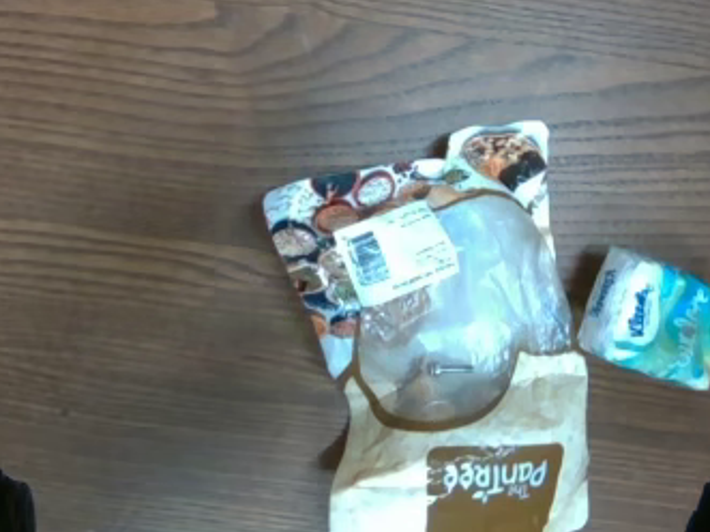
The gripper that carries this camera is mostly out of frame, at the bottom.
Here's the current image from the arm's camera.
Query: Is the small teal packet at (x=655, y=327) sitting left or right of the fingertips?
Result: right
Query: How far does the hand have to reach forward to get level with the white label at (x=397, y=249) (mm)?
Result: roughly 216 mm
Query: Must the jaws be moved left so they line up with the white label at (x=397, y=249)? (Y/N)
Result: N
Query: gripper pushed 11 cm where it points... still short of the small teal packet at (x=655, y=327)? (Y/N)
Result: Y
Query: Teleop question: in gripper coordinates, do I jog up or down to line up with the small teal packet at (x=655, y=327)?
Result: down
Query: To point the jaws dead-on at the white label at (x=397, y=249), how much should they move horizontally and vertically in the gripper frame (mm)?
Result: 19 mm to the right, 62 mm down
